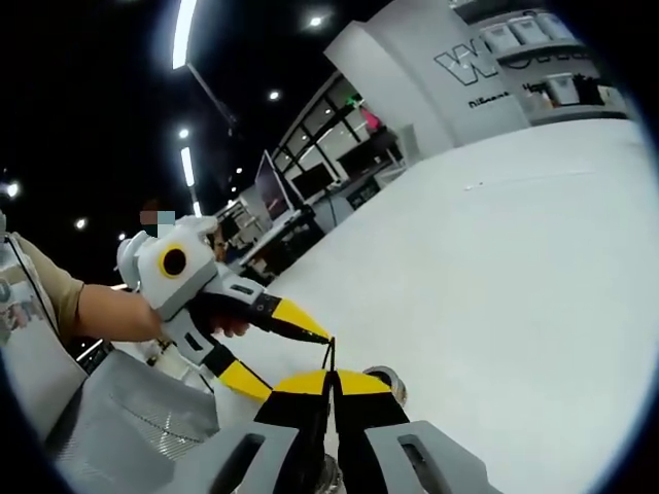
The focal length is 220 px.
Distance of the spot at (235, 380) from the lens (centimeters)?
12.5 cm.
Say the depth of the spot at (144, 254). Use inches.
5.0 in.
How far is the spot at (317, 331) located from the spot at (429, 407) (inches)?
3.9 in.
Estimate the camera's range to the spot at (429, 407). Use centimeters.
11.3 cm.
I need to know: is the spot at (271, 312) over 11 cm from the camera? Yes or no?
Yes.
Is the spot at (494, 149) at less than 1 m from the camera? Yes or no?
Yes.
